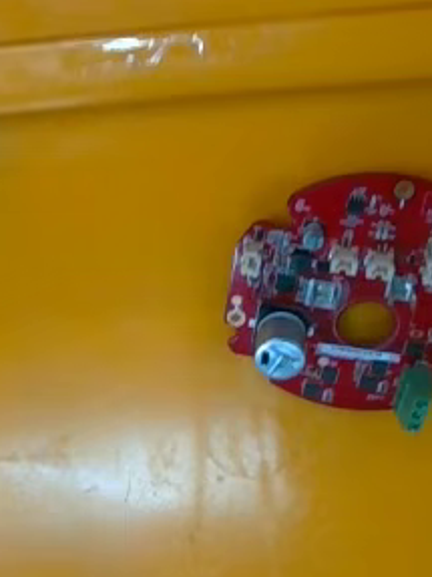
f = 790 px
* **more distant: the point at 35,401 or the red circuit board at 370,296:** The point at 35,401
* **more distant: the point at 256,312 or the point at 189,553:** The point at 189,553
* **more distant: the point at 187,535 or the point at 260,7:** The point at 187,535
* **more distant: the point at 258,569 or the point at 314,25:** The point at 258,569
* **direct distance the red circuit board at 370,296–the point at 314,25:** 10.5 cm
* **the point at 187,535 to the point at 189,553 dist:** 0.9 cm
* **3D distance between the point at 260,7 and the point at 35,401:** 17.1 cm
